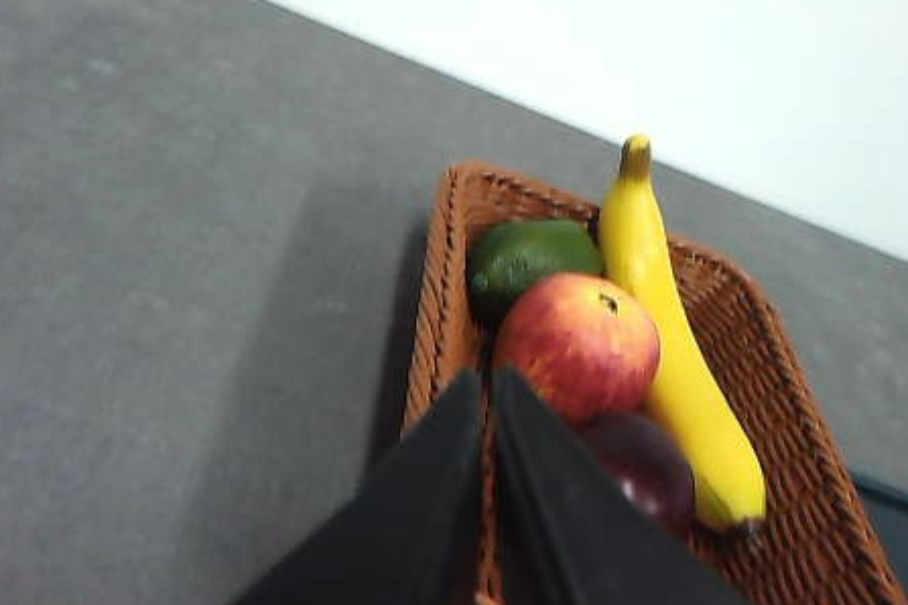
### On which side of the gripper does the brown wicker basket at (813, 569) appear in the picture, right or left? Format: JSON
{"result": "right"}

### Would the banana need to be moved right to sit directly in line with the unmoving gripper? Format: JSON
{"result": false}

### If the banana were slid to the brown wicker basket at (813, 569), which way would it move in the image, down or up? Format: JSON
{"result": "down"}

